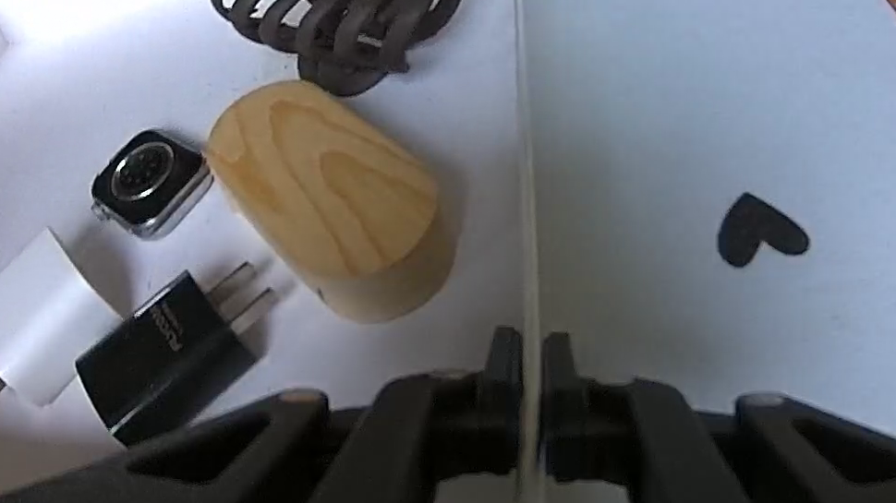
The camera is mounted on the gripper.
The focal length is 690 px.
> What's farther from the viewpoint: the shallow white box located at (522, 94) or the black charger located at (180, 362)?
the shallow white box
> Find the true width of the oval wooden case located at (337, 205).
approximately 0.046 m
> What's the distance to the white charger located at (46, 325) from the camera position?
approximately 0.158 m
